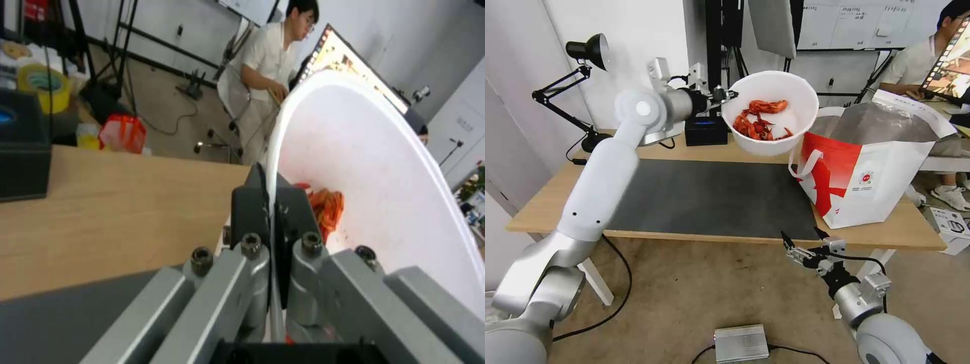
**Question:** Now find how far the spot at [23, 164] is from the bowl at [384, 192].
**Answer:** 53.3 centimetres

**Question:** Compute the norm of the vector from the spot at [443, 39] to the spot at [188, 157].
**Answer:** 500.4 centimetres

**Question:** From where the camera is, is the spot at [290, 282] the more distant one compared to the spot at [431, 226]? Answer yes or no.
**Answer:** no

